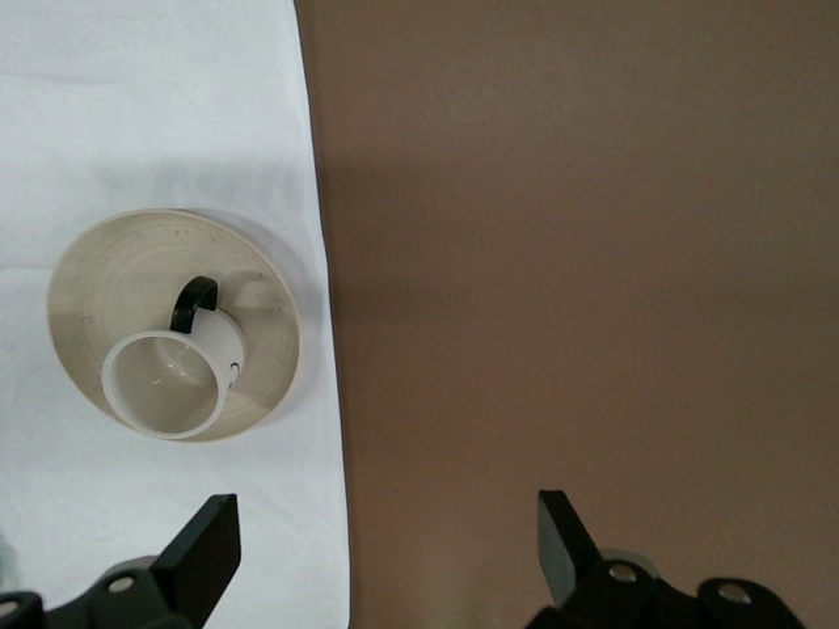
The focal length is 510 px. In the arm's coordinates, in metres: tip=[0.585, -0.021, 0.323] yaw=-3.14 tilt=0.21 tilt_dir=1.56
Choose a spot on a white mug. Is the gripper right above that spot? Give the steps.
White mug: at (164, 380)
Going straight down, the gripper lands at: (408, 269)
Error right in the image ≈ -0.236 m
Error up in the image ≈ -0.102 m
Image right, in the arm's axes = (cos(yaw), sin(yaw)) = (cos(-3.14), sin(-3.14)) = (-1.000, -0.002)
Image up, in the arm's axes = (-sin(yaw), cos(yaw)) = (0.002, -1.000)
Move = error right × image right + error up × image up = -0.236 × (-1.000, -0.002) + (-0.102) × (0.002, -1.000) = (0.236, 0.102) m
New position = tip + move = (0.585, -0.021) + (0.236, 0.102) = (0.821, 0.081) m
Length of the move = √(0.236² + 0.102²) = 0.257 m
Lined up (within 0.02 m)? 0.257 ≥ 0.02, so no
